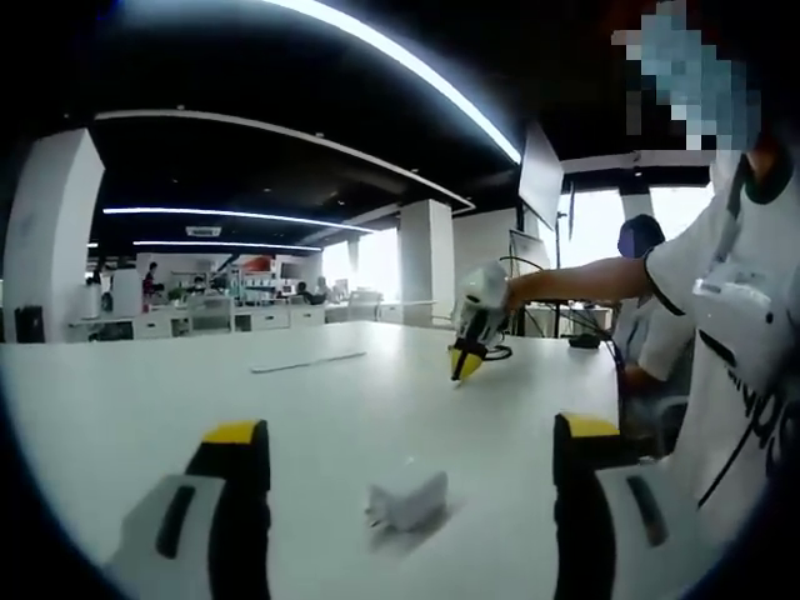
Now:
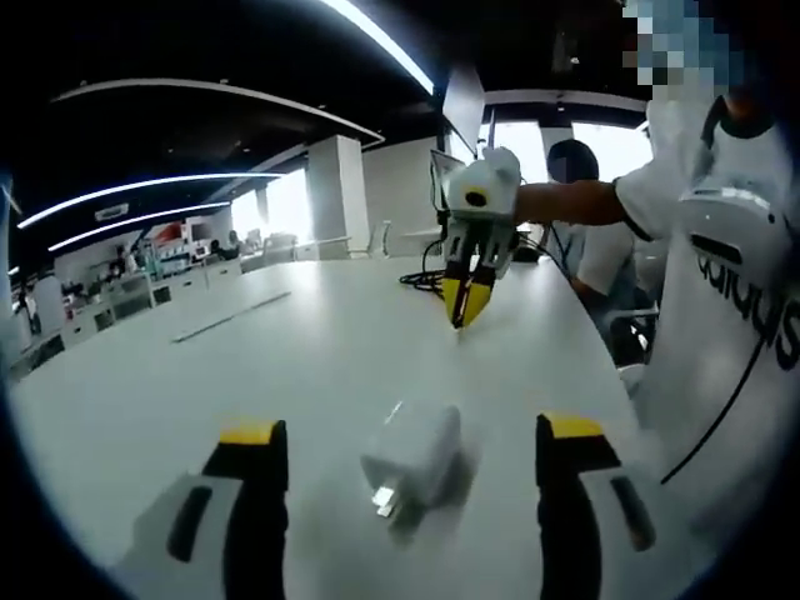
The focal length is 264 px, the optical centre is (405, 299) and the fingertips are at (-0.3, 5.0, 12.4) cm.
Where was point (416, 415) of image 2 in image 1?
[415, 469]
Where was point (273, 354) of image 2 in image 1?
[337, 404]
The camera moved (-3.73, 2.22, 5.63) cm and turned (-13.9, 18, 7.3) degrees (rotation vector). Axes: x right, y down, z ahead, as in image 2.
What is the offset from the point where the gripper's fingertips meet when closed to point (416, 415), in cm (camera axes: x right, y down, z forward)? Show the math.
Same point in image 1: (415, 469)
Lens distortion: too large to triangulate
Depth ≈ 11.4 cm
Right of the camera ≈ 0.5 cm
Down from the camera ≈ 5.4 cm
From the fingertips = (right, down, depth) - fingertips = (0.5, 5.4, 11.4) - (-0.3, 5.0, 12.4) = (0.8, 0.4, -1.0) cm
Would closing now pinch that exact spot? yes
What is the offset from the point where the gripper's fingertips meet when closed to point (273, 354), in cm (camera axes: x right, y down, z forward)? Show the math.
Same point in image 1: (337, 404)
Lens distortion: too large to triangulate
Depth ≈ 27.5 cm
Right of the camera ≈ -15.4 cm
Down from the camera ≈ 6.4 cm
From the fingertips = (right, down, depth) - fingertips = (-15.4, 6.4, 27.5) - (-0.3, 5.0, 12.4) = (-15.1, 1.4, 15.1) cm
Would closing now pinch that exact spot? no
